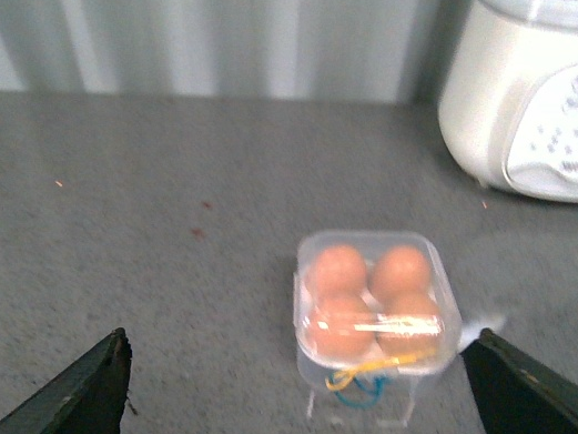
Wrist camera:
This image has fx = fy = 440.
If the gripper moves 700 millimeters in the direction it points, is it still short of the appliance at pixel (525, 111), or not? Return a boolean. False
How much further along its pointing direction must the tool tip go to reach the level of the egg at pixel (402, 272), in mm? 171 millimeters
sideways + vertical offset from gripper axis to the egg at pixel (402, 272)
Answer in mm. 88 millimeters right, 90 millimeters down
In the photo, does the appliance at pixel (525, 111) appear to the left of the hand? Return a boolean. False
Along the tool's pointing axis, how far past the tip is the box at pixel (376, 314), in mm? 140 millimeters
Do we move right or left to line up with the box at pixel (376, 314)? Right
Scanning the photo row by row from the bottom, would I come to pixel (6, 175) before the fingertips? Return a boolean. False
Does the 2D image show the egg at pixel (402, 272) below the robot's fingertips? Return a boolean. False
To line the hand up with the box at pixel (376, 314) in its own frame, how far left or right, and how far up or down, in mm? 65 millimeters right, 100 millimeters down
